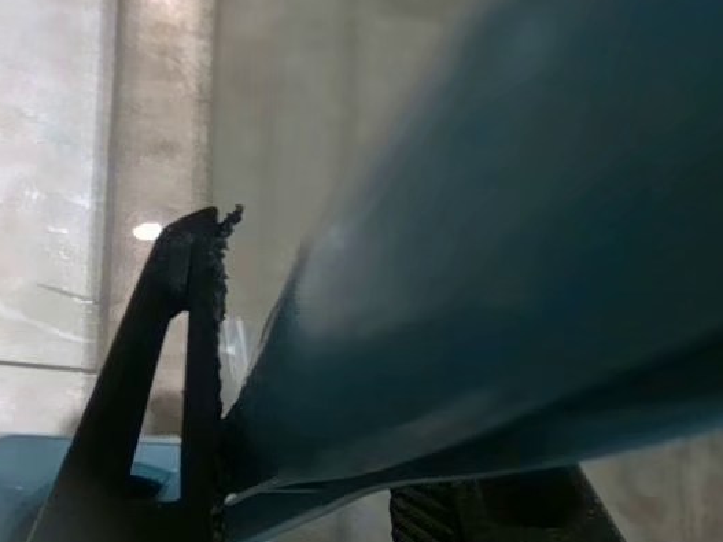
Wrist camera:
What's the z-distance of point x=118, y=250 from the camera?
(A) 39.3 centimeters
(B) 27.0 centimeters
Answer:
A
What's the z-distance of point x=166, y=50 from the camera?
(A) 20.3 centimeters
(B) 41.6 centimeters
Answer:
B
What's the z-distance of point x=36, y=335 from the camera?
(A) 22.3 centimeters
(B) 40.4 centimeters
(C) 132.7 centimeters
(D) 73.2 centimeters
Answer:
B
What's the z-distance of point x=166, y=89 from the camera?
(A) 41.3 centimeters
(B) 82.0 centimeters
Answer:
A
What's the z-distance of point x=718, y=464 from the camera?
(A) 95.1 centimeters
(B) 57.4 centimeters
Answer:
B
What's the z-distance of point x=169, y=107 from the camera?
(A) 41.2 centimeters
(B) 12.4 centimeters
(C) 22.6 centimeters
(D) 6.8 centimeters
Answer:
A
